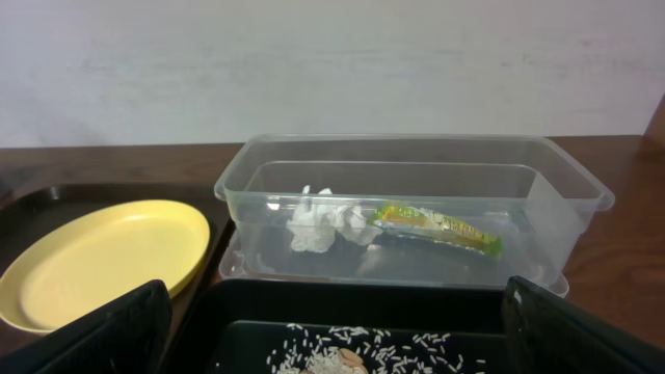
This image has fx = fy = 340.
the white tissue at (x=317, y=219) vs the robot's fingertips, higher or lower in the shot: higher
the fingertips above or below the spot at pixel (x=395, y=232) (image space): below
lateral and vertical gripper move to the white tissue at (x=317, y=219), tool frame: left: 11 mm / down: 74 mm
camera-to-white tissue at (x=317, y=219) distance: 286 mm
